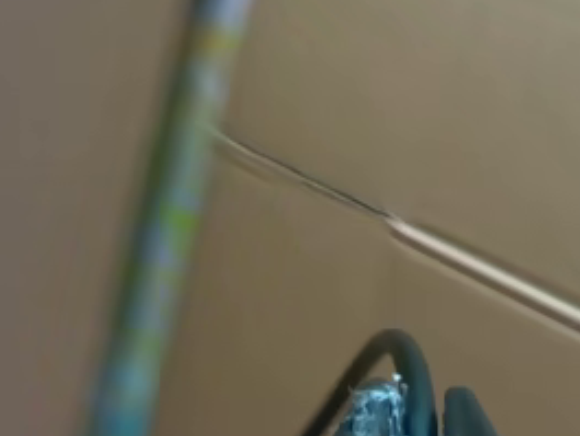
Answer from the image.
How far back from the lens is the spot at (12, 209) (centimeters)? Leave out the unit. 57.3
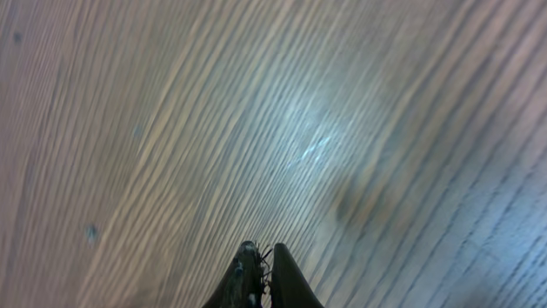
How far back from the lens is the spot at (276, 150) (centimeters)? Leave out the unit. 20.5
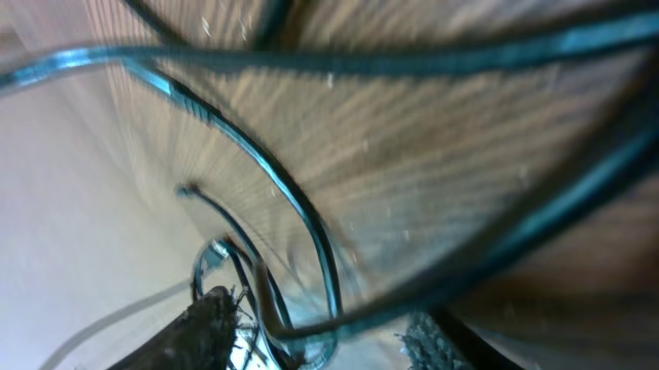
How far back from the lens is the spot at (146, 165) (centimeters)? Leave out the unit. 35.3
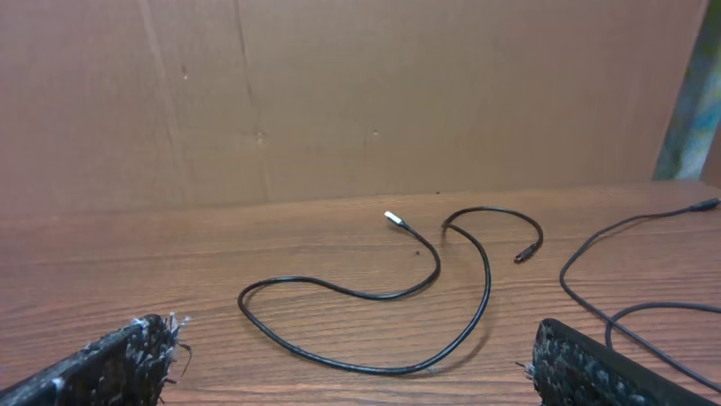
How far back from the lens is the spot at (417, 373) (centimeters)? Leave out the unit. 30.3
